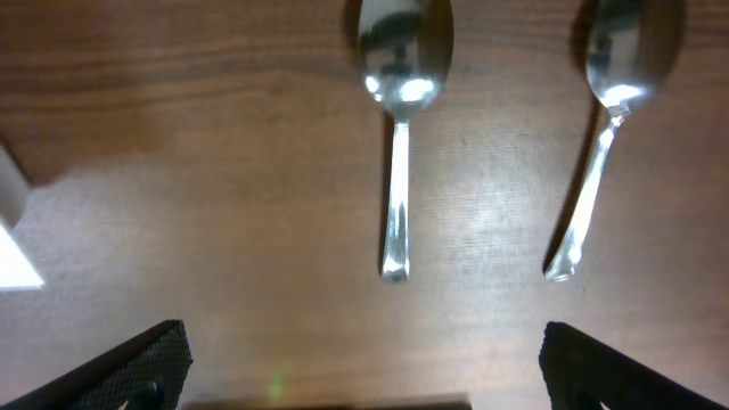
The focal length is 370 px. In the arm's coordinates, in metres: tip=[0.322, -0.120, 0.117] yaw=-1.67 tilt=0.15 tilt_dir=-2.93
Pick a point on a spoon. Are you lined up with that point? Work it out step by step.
Spoon: pixel (406, 26)
Going straight down, the gripper lands at: (351, 141)
Gap right in the picture ≈ 0.024 m
Gap up in the picture ≈ 0.059 m
Picture right, in the arm's axes = (cos(yaw), sin(yaw)) = (cos(-1.67), sin(-1.67)) = (-0.099, -0.995)
Picture up, in the arm's axes = (-sin(yaw), cos(yaw)) = (0.995, -0.099)
Move = gap right * picture right + gap up * picture up = 0.024 * (-0.099, -0.995) + 0.059 * (0.995, -0.099) = (0.056, -0.030) m
New position = tip + move = (0.322, -0.120) + (0.056, -0.030) = (0.378, -0.150) m
Length of the move = sqrt(0.056^2 + (-0.030)^2) = 0.064 m
Lined up (within 0.02 m)? 0.064 >= 0.02, so no
